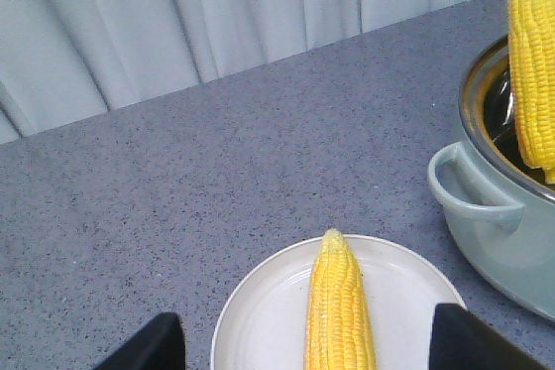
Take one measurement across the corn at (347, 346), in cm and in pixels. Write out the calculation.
True size ≈ 4.9 cm
Edges: (305, 350), (373, 345)
Size in the image = √((373 − 305)² + (350 − 345)²) = 68 px
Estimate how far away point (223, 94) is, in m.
0.662
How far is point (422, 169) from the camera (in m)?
0.514
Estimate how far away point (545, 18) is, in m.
0.362
